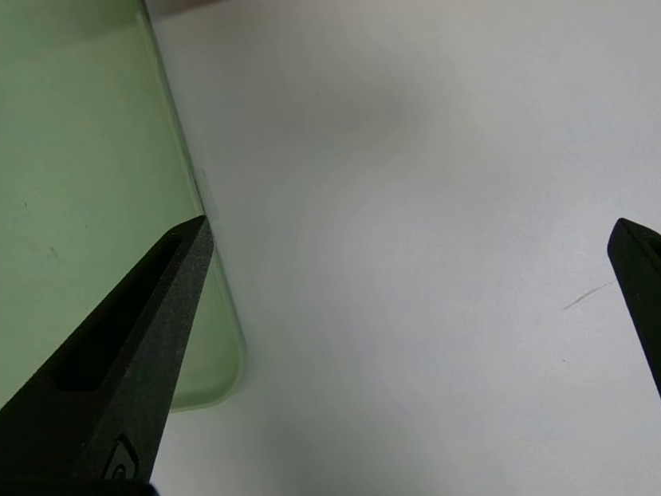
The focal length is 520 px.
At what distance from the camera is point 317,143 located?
0.950 feet

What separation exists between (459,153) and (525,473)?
0.20 meters

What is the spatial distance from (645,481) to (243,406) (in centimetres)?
25.0

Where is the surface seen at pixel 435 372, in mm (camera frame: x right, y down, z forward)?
(63, 74, 304)

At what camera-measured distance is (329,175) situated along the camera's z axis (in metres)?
0.29

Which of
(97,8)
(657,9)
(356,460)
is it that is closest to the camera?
(657,9)

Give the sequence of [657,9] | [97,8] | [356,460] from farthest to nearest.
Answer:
1. [356,460]
2. [97,8]
3. [657,9]

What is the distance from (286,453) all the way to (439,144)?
21.6cm

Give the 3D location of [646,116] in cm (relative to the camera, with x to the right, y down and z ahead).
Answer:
(16.2, -6.7, 25.5)

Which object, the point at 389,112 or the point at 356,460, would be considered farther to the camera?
the point at 356,460

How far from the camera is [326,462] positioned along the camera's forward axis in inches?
13.00

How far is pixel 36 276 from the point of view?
34.0 cm

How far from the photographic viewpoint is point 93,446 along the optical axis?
6.7 centimetres

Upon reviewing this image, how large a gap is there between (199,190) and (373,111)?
11.1cm

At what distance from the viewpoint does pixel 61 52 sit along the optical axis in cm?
30.6

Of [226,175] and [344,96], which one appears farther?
[226,175]

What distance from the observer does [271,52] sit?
11.21 inches

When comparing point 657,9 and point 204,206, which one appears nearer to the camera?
point 657,9

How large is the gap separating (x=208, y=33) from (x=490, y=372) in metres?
0.25

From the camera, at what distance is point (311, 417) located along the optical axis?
12.81 inches

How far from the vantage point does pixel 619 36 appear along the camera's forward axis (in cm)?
25.0

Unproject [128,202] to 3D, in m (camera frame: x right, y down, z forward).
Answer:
(-0.120, -0.027, 0.318)

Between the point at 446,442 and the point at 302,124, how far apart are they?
20.8cm
